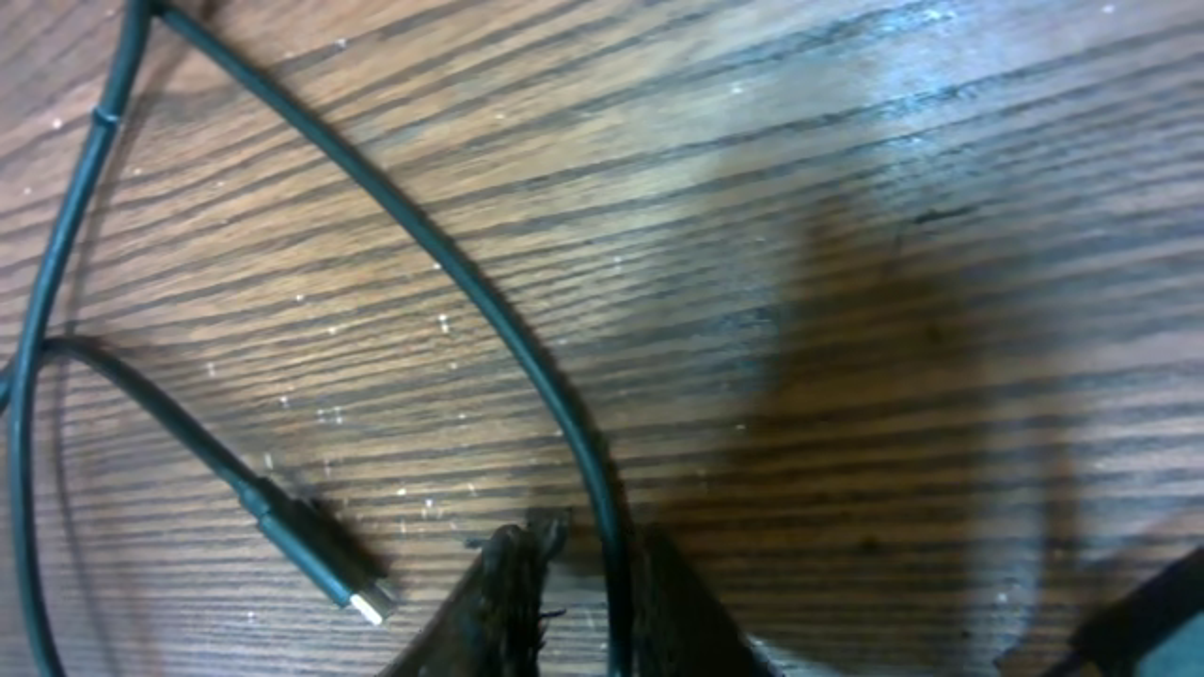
**Question:** Give me the longest visible dimension of the small plug at (298, 527). (Unit: inches) Tell me briefly.
**Answer:** That's around 1.4in.

**Question:** how wide the small plug at (298, 527) is? (Unit: inches) Tell me briefly.
**Answer:** The small plug at (298, 527): about 0.5in.

**Question:** How far does the small plug at (298, 527) lie from the point of view of this shot? (Unit: inches) Tell me briefly.
**Answer:** About 4.4in from the camera.

